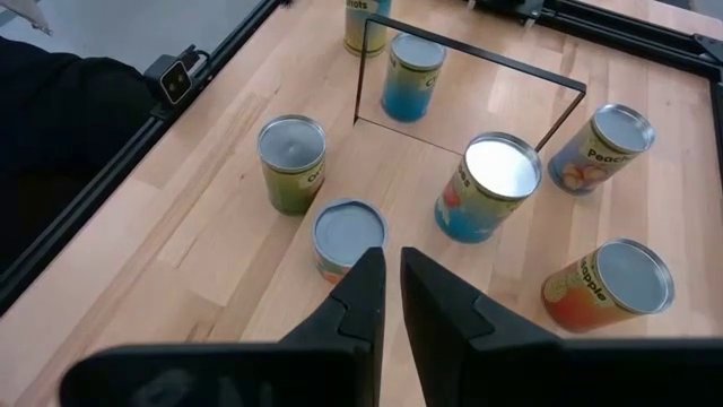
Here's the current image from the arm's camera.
(1) Which is farther away in this picture, the spot at pixel (59, 28) or the spot at pixel (334, 323)?
1) the spot at pixel (59, 28) 2) the spot at pixel (334, 323)
Solution: 1
(2) Find the depth of the spot at pixel (647, 209).
1) 268 millimeters 2) 475 millimeters
Solution: 2
(3) What is the depth value of the spot at pixel (20, 309)?
1) 167 millimeters 2) 244 millimeters 3) 358 millimeters 4) 524 millimeters
Solution: 3
(4) Compute the depth of the spot at pixel (145, 190) in camera coordinates.
1) 3634 millimeters 2) 874 millimeters 3) 1782 millimeters 4) 429 millimeters
Solution: 4
(5) is the spot at pixel (49, 154) behind the spot at pixel (240, 236) depth-wise
1) Yes 2) No
Solution: 1
(6) What's the as-the-crow-flies distance from the spot at pixel (20, 309) to the spot at pixel (334, 323)?
1) 262 millimeters 2) 449 millimeters
Solution: 2
(7) Straight-line distance, the spot at pixel (145, 190) to the spot at pixel (240, 236)?
1) 59 millimeters 2) 130 millimeters
Solution: 2
